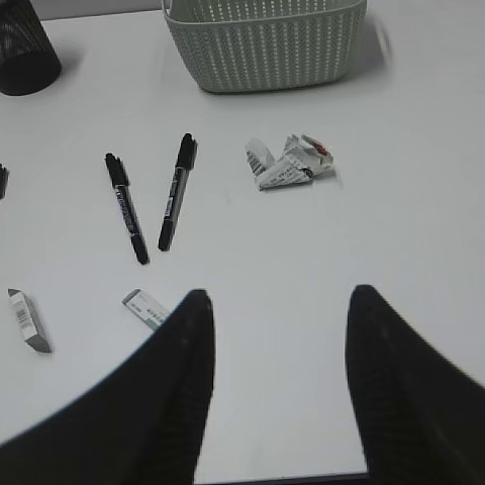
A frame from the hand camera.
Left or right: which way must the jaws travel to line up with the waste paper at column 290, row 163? Right
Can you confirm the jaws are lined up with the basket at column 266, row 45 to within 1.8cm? No
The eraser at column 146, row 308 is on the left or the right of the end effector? Left
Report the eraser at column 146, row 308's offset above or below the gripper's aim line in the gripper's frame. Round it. 14cm down
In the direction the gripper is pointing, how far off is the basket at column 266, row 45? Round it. 41cm
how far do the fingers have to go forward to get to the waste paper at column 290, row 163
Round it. 32cm
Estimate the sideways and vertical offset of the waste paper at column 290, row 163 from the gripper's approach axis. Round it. 1cm right, 6cm down
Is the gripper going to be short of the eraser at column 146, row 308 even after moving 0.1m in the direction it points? Yes
